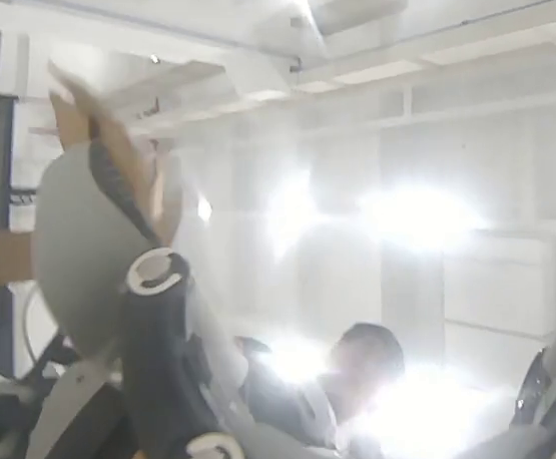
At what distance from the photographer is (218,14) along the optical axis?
5694 millimetres

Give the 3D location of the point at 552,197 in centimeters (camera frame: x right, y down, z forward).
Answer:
(245.3, -24.7, 395.6)

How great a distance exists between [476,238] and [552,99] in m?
1.523

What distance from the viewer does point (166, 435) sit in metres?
0.075

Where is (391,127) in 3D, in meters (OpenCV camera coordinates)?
(1.233, -1.119, 5.187)

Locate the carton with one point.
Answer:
[130,146]

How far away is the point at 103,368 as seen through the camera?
0.091 meters

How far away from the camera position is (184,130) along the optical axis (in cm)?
711.8

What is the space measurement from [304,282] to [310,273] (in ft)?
0.465

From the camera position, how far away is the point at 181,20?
5.535m

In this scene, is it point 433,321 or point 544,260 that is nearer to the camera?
point 544,260

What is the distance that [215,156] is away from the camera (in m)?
6.924

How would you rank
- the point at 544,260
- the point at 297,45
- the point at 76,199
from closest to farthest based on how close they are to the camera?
1. the point at 76,199
2. the point at 544,260
3. the point at 297,45

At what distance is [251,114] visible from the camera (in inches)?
254.52

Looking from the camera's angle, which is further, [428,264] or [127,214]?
[428,264]

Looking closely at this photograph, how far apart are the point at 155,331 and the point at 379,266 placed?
207.58 inches

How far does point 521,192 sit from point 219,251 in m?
4.095

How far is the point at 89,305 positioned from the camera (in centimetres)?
9.6
